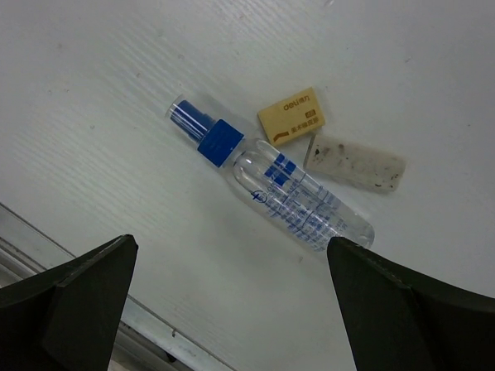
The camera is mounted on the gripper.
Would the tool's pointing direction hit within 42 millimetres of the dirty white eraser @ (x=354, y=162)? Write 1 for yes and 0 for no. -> 0
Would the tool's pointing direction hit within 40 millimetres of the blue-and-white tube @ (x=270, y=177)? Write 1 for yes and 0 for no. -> 1
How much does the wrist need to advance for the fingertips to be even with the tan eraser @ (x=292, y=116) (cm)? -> about 6.7 centimetres
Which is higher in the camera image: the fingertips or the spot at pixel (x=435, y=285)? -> the fingertips
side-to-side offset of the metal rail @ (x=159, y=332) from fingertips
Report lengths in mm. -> 49 millimetres to the left
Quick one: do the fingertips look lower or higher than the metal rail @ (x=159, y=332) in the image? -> higher
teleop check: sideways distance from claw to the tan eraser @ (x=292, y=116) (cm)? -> 3.4 centimetres to the right
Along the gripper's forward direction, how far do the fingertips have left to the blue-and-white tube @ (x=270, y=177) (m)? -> about 0.041 metres
